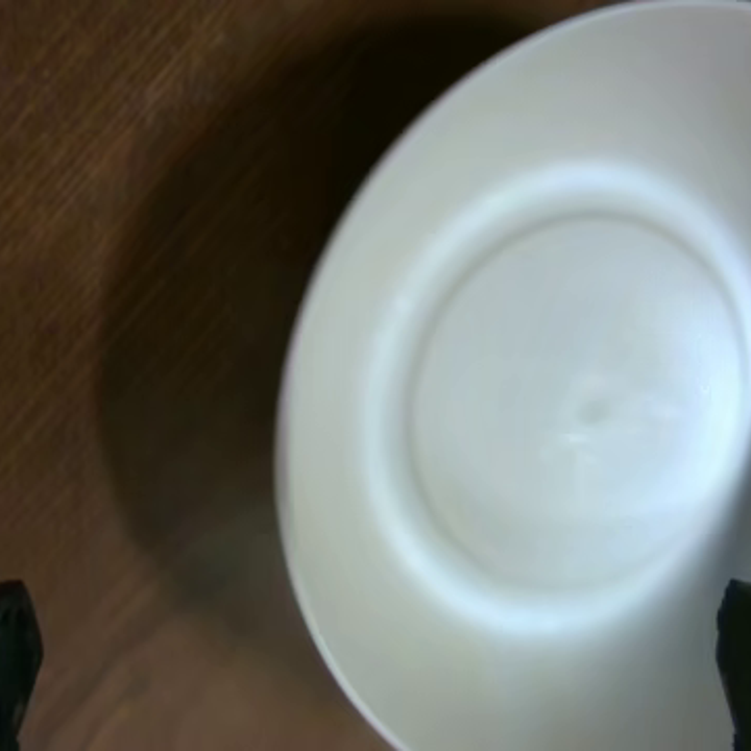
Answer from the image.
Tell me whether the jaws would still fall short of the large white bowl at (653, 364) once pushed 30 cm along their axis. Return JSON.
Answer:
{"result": false}
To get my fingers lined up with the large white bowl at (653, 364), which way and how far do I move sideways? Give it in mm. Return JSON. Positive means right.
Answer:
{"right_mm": 90}
